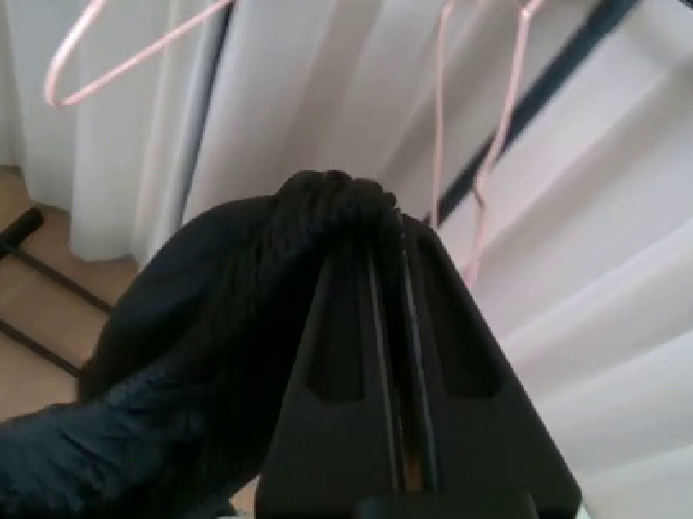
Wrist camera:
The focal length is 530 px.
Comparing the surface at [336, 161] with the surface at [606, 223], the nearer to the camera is the surface at [606, 223].
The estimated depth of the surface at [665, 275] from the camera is 0.717m.
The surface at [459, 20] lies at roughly 0.590m from the camera.
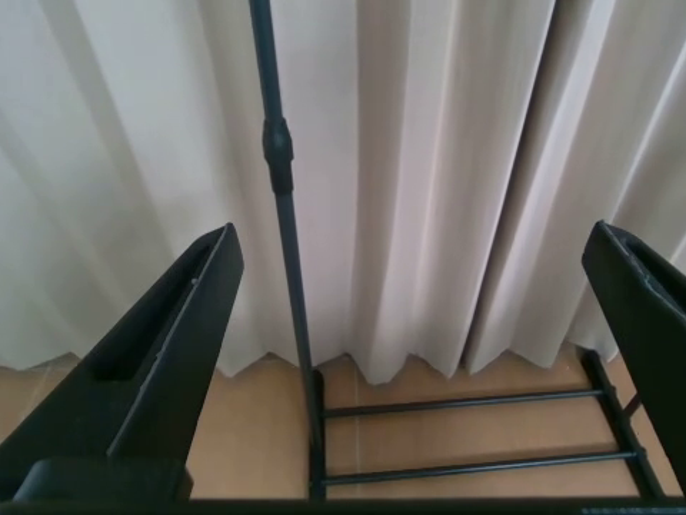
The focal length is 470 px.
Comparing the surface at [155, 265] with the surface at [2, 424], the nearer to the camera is the surface at [155, 265].
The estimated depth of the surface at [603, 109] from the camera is 0.731m.
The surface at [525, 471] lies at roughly 1.039m from the camera.
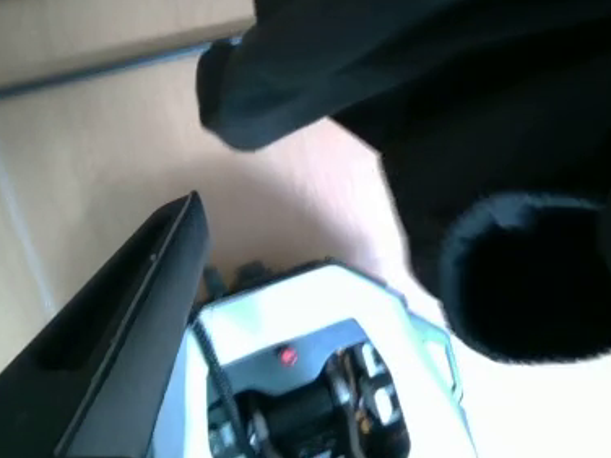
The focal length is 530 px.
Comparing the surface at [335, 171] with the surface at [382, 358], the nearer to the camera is the surface at [382, 358].
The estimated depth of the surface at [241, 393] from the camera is 0.908m.
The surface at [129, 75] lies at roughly 1.026m from the camera.
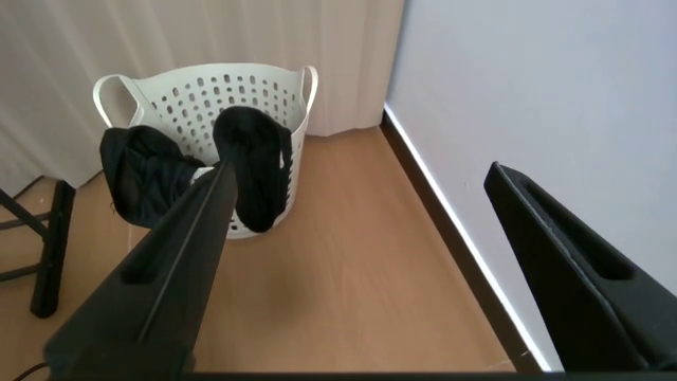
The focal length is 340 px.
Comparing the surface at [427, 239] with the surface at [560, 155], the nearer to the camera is the surface at [560, 155].
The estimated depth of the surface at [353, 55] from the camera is 0.949m.
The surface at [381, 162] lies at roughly 1.127m from the camera.
